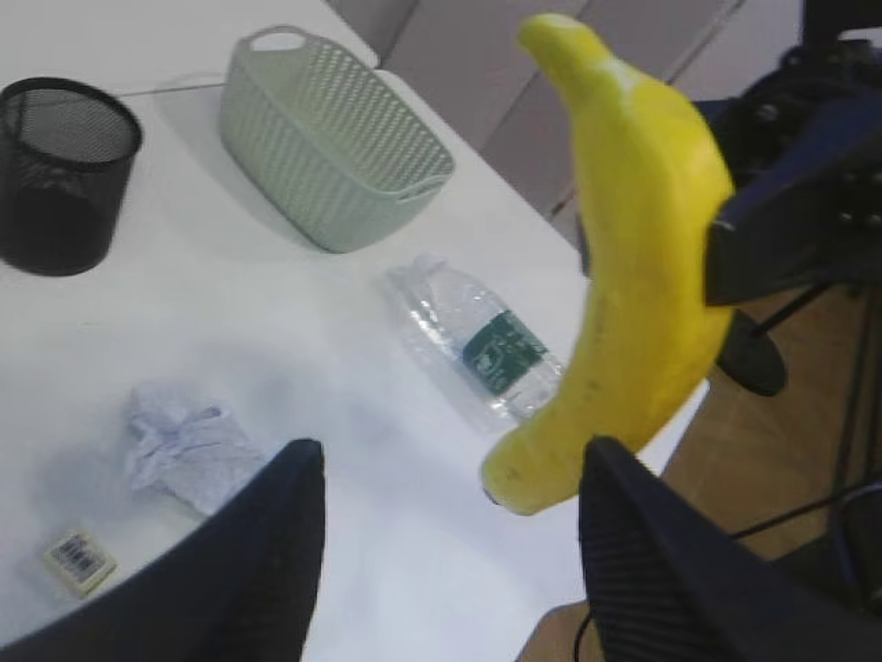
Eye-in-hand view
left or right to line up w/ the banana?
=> Right.
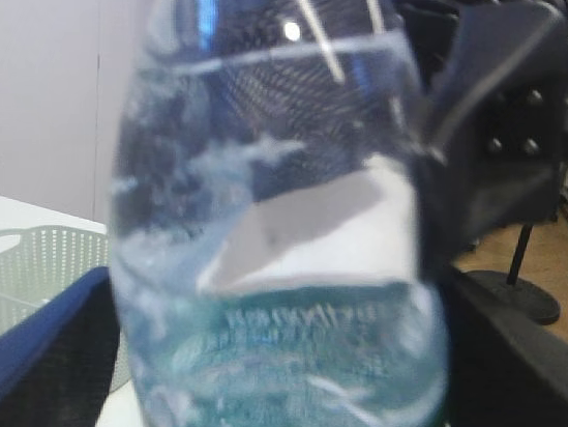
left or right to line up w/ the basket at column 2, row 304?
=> Left.
